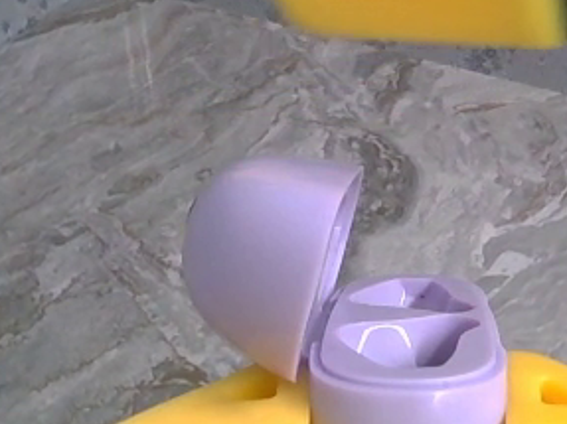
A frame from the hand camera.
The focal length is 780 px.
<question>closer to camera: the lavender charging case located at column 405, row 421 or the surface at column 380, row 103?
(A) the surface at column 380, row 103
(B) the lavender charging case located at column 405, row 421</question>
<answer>B</answer>
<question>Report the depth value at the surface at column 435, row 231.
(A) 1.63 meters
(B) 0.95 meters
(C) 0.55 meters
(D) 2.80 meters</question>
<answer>C</answer>
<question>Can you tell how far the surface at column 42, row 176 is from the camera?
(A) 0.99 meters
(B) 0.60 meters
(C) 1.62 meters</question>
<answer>B</answer>
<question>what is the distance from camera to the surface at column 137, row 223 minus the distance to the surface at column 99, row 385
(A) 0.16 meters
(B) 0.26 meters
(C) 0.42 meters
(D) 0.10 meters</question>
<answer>D</answer>
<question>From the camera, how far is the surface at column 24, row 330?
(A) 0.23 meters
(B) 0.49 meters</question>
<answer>B</answer>
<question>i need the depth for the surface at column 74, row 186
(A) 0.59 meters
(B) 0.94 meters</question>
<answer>A</answer>
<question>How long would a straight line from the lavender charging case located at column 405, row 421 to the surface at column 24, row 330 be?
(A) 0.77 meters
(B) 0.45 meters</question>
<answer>B</answer>
